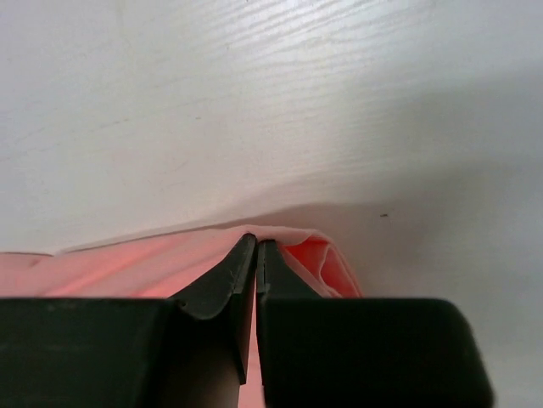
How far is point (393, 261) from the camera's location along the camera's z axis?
0.633 ft

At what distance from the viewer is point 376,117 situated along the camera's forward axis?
0.166 m

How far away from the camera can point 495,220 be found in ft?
0.544

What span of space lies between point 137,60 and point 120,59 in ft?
0.039

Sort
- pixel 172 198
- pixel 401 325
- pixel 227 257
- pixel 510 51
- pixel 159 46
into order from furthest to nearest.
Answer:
pixel 172 198 → pixel 159 46 → pixel 510 51 → pixel 227 257 → pixel 401 325

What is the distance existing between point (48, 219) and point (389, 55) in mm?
292

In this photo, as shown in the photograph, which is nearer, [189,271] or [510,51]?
[510,51]

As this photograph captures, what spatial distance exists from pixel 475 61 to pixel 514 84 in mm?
19

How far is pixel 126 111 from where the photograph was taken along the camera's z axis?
0.705 feet

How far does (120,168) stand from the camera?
0.772 feet

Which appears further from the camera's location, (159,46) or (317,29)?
(159,46)

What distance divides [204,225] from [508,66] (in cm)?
18.7

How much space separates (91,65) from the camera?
0.691 feet

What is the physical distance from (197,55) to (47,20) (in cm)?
11.0

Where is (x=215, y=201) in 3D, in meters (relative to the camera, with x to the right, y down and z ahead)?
(-0.037, -0.005, 0.219)

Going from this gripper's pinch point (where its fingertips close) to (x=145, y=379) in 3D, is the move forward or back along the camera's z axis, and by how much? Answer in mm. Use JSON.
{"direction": "back", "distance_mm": 115}

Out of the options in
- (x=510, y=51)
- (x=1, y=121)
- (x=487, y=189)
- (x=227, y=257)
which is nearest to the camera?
(x=227, y=257)

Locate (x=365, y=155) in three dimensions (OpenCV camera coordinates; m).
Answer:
(0.049, -0.028, 0.175)

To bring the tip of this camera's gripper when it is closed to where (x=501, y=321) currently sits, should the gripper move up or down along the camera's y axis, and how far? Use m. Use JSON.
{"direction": "down", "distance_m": 0.047}

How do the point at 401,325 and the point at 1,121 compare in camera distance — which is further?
the point at 1,121

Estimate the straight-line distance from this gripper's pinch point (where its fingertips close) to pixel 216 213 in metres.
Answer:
0.080

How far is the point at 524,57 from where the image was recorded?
0.452 feet

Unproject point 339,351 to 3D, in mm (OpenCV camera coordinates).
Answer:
(6, 13, 31)

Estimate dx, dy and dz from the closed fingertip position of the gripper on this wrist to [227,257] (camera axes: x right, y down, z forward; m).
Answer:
(-0.009, 0.000, -0.034)

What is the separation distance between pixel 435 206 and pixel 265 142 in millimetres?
98

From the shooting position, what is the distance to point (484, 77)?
14.5 cm

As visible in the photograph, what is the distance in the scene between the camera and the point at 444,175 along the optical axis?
0.545 feet
